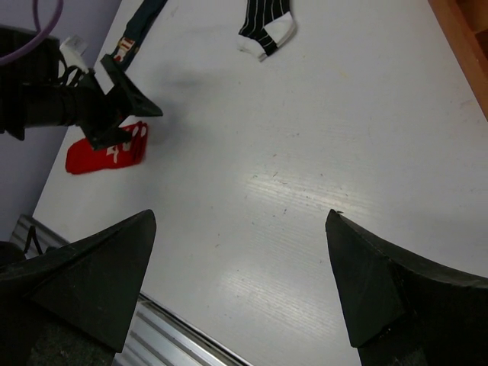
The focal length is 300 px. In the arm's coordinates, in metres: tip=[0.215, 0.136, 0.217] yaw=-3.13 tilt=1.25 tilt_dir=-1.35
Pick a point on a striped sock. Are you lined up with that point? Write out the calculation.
Striped sock: pixel (267, 23)
Spot straight below the gripper: (352, 252)
Offset right in the image ≈ -0.093 m
Offset up in the image ≈ 0.355 m
Image right, in the arm's axes = (cos(yaw), sin(yaw)) = (cos(-3.13), sin(-3.13)) = (-1.000, -0.012)
Image up, in the arm's axes = (-sin(yaw), cos(yaw)) = (0.012, -1.000)
Move = offset right × image right + offset up × image up = -0.093 × (-1.000, -0.012) + 0.355 × (0.012, -1.000) = (0.097, -0.354) m
Target = tip + move = (0.215, 0.136) + (0.097, -0.354) = (0.312, -0.218) m
Distance to move = √(0.097² + (-0.354)²) = 0.367 m
Lined up (within 0.02 m)? 0.367 ≥ 0.02, so no
